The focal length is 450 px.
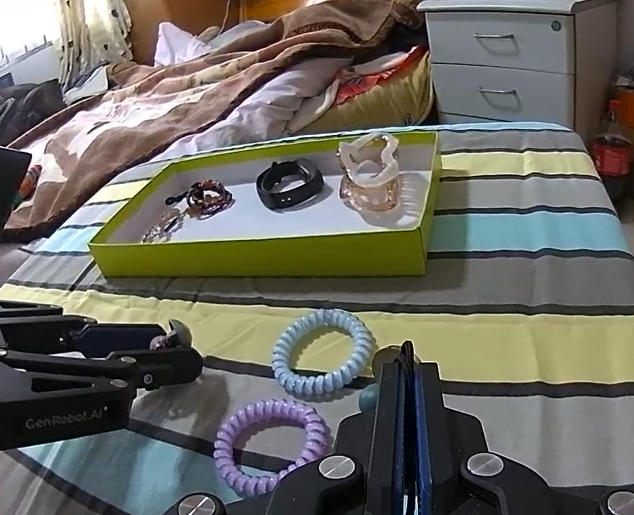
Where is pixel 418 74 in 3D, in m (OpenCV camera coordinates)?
(0.251, -0.482, 1.090)

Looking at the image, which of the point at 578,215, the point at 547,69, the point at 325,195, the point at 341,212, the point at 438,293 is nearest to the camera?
the point at 438,293

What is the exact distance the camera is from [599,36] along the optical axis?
86.1 cm

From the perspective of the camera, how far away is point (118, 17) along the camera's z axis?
2.371 m

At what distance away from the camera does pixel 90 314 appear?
325mm

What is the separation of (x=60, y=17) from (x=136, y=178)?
2548 millimetres

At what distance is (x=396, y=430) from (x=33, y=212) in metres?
0.861

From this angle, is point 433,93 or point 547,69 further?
point 433,93

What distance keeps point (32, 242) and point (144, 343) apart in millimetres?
573

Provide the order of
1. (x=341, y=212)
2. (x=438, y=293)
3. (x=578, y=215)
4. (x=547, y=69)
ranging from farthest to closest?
1. (x=547, y=69)
2. (x=341, y=212)
3. (x=578, y=215)
4. (x=438, y=293)

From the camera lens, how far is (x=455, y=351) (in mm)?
212

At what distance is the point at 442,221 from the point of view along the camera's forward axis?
12.01 inches

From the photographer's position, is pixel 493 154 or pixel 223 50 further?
pixel 223 50

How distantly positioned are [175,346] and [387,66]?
1057 mm

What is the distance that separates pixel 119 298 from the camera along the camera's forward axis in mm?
333

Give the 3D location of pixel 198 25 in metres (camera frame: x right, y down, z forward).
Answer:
(-0.674, -1.199, 2.094)

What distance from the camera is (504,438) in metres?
0.165

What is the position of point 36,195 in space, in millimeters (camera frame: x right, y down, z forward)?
(-599, -129, 809)

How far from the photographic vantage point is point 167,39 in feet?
6.501

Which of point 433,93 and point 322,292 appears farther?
point 433,93

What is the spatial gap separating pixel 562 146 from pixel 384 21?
96.9 centimetres

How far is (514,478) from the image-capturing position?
67 millimetres

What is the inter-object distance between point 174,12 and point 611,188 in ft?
7.006
